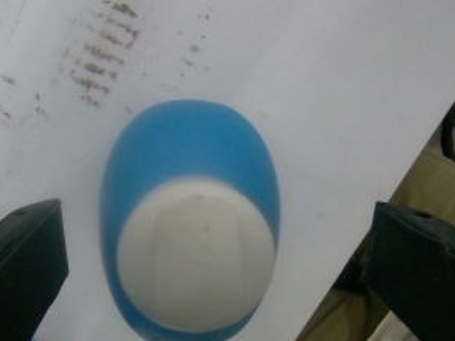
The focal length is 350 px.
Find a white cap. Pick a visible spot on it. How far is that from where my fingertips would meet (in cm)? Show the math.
Where the fingertips would meet: pixel (209, 214), depth ≈ 11.4 cm
White cap: pixel (198, 247), depth ≈ 6.0 cm
Forward = object depth - fingertip depth = 6.0 - 11.4 = -5.4 cm
Right of the fingertips ≈ -0.6 cm
Down from the fingertips ≈ 0.2 cm
Straight-line distance = √(forward² + right² + down²) = √((-5.4)² + (-0.6)² + 0.2²) = 5.4 cm
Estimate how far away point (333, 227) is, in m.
0.27
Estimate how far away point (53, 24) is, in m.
0.24
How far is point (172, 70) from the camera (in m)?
0.24
